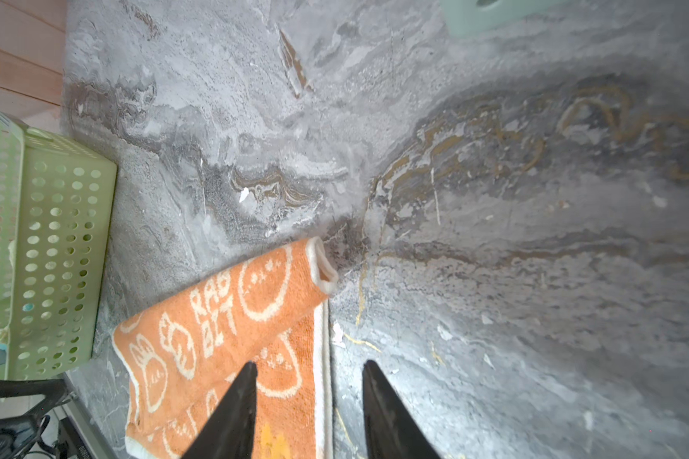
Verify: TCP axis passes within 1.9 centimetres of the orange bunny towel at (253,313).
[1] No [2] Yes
1
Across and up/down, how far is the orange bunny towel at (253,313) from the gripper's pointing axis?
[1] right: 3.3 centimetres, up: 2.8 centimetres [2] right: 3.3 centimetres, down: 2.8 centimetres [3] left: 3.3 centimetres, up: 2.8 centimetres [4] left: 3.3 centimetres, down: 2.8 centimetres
4
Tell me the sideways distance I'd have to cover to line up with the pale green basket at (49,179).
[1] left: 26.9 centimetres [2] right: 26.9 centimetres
1
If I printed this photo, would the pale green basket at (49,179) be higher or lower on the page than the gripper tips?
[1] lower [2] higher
2
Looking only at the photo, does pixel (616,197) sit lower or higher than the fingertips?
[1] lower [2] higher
2
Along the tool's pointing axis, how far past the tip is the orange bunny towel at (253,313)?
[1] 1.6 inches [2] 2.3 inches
2
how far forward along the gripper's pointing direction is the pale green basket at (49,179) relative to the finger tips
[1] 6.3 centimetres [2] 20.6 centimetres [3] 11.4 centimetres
2
